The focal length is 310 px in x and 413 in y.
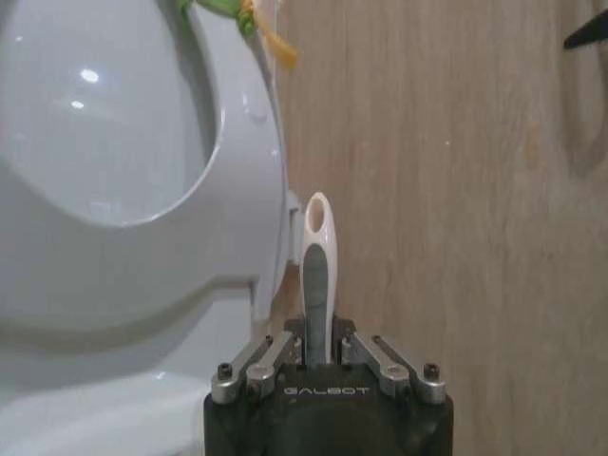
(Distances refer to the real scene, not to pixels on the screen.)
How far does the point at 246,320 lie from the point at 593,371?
1.527 feet

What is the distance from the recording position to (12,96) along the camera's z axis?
0.28 metres

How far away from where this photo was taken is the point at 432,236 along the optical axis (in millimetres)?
571

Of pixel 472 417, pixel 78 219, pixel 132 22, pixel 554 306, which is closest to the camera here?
pixel 78 219

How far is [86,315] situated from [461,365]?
0.54 meters

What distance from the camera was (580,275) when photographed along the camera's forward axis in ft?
1.39

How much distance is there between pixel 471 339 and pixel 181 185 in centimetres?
48.4

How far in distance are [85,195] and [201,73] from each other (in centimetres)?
17.3

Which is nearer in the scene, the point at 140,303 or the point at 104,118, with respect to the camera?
the point at 140,303

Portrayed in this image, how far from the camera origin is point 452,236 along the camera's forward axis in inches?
21.45

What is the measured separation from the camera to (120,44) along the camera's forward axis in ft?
1.18

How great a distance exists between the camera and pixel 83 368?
0.28m

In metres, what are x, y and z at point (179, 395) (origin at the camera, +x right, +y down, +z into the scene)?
(-0.125, 0.120, 0.297)

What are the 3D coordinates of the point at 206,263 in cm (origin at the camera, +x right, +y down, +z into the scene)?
(-10.5, 2.5, 32.2)

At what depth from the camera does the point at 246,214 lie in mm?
352

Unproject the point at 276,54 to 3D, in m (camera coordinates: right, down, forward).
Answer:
(-0.044, -0.192, 0.443)

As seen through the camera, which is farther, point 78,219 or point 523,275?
point 523,275

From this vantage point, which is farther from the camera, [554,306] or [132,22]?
[554,306]

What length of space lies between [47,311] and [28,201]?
6.5 centimetres

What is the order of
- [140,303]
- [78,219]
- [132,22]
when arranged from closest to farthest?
[78,219] → [140,303] → [132,22]

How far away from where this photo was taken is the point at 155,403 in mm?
285

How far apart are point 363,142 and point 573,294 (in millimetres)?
426

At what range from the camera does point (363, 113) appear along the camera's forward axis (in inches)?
27.57
